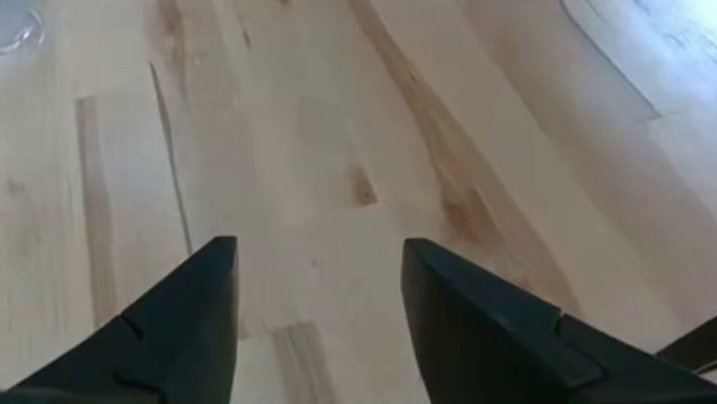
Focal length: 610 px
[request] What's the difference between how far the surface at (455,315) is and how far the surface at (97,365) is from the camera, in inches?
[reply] 1.2
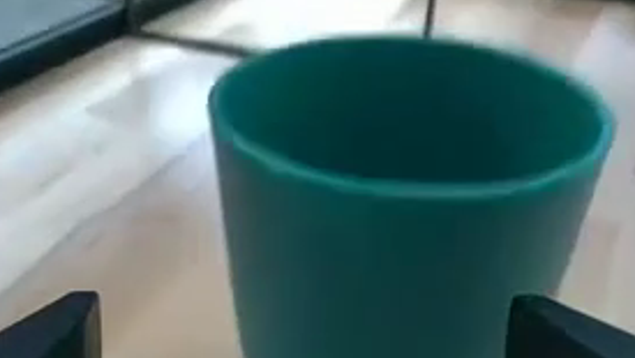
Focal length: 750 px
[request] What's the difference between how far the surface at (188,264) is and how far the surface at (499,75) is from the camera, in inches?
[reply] 3.7
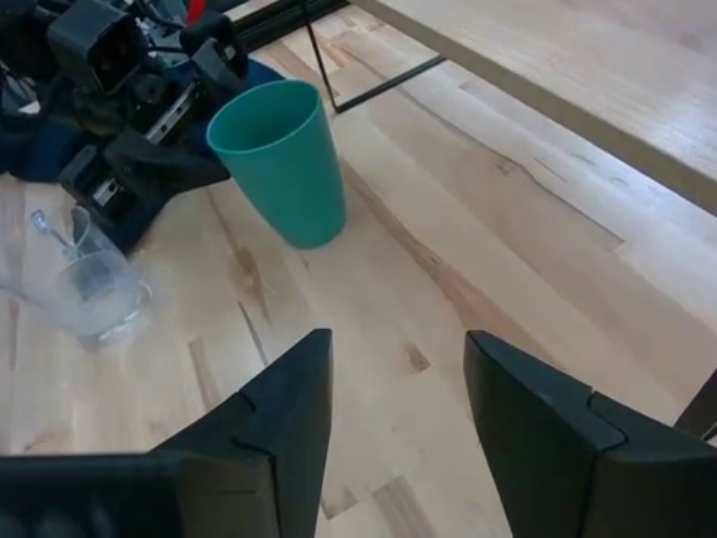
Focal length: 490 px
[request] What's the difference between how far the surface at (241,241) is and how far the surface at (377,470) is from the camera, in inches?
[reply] 5.5
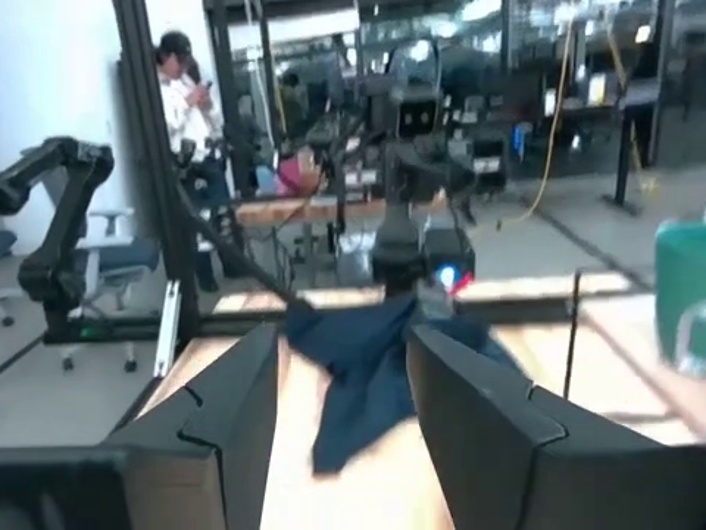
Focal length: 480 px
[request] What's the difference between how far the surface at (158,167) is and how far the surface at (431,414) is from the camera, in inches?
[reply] 23.6
